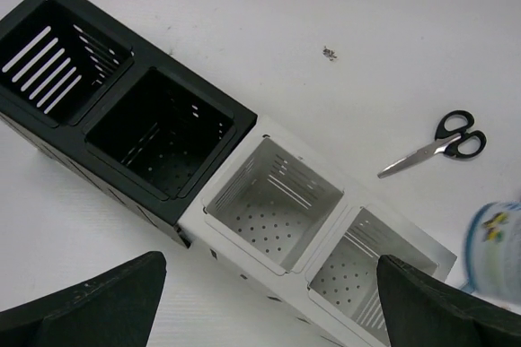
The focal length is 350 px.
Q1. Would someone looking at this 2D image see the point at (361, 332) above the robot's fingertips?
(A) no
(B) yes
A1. A

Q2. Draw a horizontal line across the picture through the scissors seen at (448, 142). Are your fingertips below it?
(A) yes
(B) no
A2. A

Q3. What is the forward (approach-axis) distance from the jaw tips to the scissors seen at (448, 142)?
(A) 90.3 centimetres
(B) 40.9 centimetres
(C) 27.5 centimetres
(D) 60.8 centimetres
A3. C

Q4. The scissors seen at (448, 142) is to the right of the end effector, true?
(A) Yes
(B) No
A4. A

